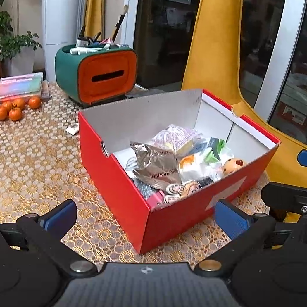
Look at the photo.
Is it more than 770 millimetres from the camera to the table seen at (2, 165)?
No.
Judging from the image, how far is the green-and-orange organizer seen at (102, 74) from the yellow chair seen at (210, 51)?
300 millimetres.
What is the distance between the camera and the yellow chair seen at (210, 51)?
544 millimetres.
For the log: distance between the spot at (140, 21) and the red box seen at (125, 185)?
1581 millimetres.
Length of the straight line joining the table seen at (2, 165) and the pastel case seen at (15, 86)?
274 millimetres.
